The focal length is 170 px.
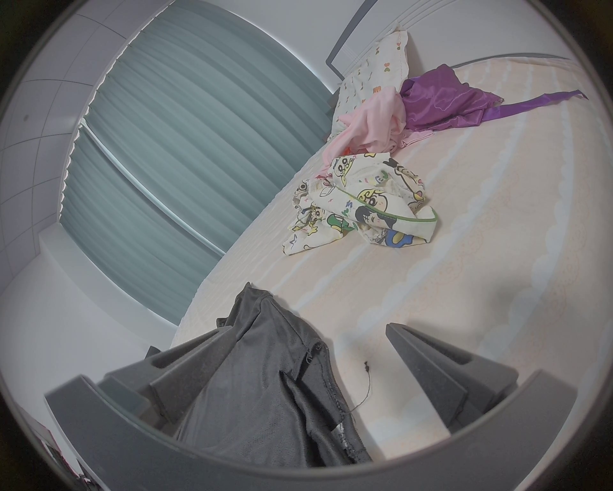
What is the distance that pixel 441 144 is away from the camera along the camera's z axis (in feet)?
0.604

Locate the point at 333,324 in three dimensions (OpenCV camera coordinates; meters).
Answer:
(0.027, 0.076, 0.149)

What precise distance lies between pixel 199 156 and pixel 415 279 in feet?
5.379

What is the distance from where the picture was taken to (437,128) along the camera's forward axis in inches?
8.07

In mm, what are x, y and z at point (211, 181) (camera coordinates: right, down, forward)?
(-830, -562, 1278)

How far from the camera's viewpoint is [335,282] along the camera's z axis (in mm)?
185

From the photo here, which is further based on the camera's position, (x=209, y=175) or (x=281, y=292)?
(x=209, y=175)

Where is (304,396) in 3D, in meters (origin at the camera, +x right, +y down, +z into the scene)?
(-0.001, 0.125, 0.107)

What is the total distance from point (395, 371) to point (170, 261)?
209.1 centimetres

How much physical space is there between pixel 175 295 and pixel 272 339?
2.245 m

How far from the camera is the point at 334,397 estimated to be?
96 millimetres

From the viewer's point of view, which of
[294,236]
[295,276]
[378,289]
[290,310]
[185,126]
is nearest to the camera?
[378,289]

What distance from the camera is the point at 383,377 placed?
88 mm

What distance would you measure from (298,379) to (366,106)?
0.393 m

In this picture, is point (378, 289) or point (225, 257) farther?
point (225, 257)

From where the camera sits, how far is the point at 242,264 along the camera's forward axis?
0.582 metres

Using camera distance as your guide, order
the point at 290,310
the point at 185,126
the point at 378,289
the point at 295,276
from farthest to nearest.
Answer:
the point at 185,126, the point at 295,276, the point at 290,310, the point at 378,289

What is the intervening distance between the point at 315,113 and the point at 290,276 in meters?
1.543

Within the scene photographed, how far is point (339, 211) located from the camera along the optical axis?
7.41 inches

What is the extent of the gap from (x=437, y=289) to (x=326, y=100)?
67.28 inches

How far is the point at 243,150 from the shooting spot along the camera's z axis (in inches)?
48.49

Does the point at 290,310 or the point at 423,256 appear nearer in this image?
the point at 423,256

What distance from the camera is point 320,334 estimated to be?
15.3cm
